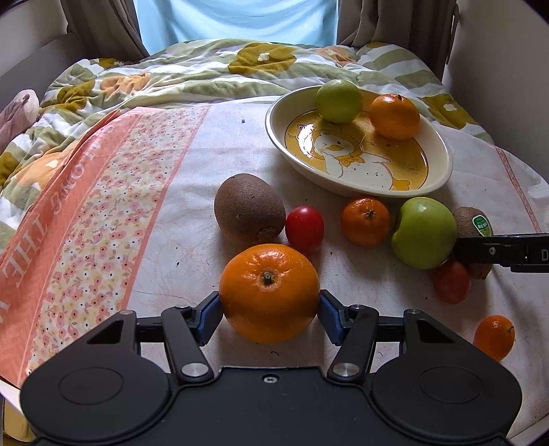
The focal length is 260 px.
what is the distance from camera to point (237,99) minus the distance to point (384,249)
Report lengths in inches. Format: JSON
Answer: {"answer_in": 19.3}
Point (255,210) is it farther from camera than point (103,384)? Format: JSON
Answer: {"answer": true}
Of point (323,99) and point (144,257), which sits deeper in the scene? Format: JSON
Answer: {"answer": "point (323,99)"}
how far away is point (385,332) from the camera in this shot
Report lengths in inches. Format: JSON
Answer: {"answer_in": 3.6}
